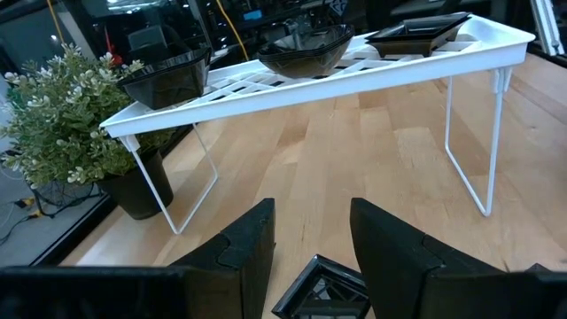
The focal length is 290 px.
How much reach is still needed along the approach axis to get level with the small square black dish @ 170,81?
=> about 7.3 inches
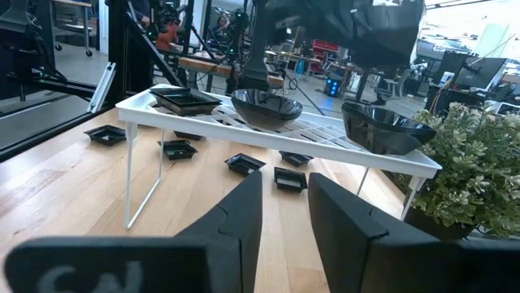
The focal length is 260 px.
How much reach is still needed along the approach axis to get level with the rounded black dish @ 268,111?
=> about 6.4 inches
